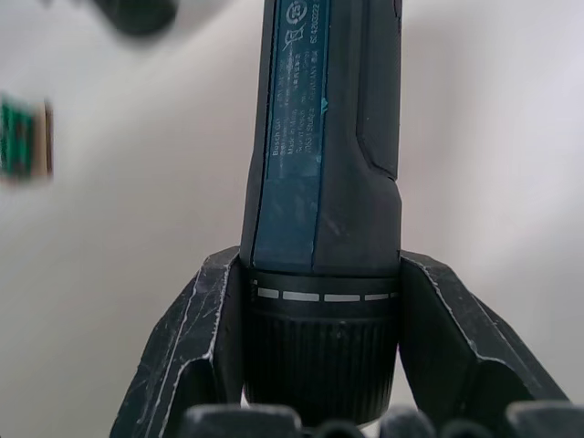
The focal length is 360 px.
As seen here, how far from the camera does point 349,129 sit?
0.255 feet

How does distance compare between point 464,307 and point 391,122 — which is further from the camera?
point 391,122

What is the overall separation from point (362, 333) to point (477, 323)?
0.073ft

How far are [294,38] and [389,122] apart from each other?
0.097 ft

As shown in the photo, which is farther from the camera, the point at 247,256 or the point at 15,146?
the point at 15,146

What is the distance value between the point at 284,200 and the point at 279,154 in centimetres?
1.0

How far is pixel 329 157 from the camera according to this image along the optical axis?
0.249 feet

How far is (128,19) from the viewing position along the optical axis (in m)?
0.207

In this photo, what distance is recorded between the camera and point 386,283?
0.079m

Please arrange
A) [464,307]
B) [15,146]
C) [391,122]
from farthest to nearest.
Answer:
1. [15,146]
2. [391,122]
3. [464,307]

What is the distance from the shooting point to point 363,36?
8.1cm

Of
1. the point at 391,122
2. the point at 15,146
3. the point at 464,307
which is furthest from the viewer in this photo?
the point at 15,146

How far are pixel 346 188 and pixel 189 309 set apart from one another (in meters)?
0.040

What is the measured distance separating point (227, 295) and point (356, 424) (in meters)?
0.040

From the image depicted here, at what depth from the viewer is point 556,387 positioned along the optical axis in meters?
0.056

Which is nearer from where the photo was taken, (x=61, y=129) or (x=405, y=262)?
(x=405, y=262)

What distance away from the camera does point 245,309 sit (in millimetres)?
79

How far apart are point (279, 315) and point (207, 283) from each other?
0.016 metres

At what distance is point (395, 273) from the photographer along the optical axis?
82 mm

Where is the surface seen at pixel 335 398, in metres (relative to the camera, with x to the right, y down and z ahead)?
(0.008, 0.037, 0.075)

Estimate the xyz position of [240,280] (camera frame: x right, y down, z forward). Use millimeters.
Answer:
(-12, 13, 80)

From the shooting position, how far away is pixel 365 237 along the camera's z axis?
0.250 feet

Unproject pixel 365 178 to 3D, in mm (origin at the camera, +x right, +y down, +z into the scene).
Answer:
(15, -9, 78)
